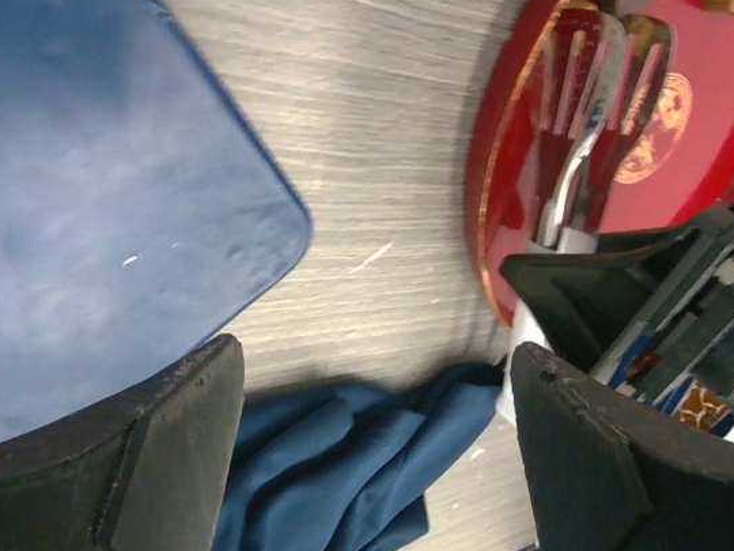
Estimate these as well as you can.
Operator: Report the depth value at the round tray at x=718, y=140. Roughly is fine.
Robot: about 0.41 meters
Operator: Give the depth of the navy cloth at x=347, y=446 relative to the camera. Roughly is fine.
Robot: about 0.32 meters
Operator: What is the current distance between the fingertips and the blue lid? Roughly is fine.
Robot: about 0.13 meters
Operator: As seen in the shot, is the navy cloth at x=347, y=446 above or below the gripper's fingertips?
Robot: below
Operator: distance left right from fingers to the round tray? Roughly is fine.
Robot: right 0.24 meters
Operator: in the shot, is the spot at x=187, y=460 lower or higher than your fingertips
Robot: lower
